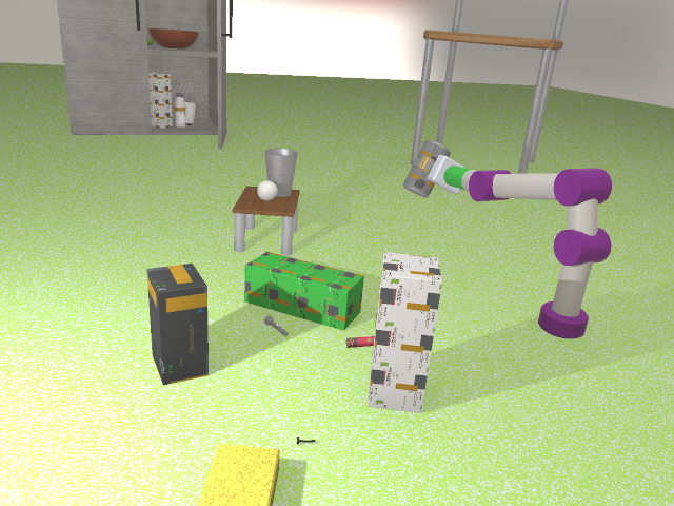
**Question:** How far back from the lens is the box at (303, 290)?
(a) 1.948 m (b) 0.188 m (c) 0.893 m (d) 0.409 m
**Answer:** c

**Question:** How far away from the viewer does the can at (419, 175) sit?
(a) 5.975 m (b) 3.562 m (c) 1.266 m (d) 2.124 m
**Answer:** c

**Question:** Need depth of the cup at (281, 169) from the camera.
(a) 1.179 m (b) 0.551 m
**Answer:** a

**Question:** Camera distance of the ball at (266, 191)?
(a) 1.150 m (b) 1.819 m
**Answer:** a

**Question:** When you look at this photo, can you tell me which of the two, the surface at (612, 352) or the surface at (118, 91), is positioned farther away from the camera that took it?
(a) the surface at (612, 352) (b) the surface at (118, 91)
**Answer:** b

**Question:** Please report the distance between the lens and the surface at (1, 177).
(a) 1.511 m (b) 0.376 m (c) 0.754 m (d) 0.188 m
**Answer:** a

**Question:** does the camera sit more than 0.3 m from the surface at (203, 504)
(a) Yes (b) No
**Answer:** a

